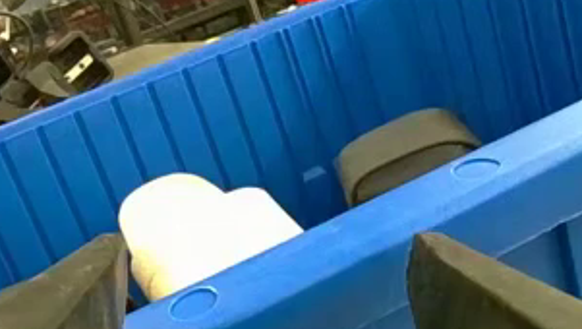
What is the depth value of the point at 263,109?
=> ~54.3 cm
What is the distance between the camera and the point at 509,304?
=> ~8.1 cm
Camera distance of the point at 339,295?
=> ~13.7 cm
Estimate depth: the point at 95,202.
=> ~49.3 cm
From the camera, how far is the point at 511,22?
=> ~46.5 cm
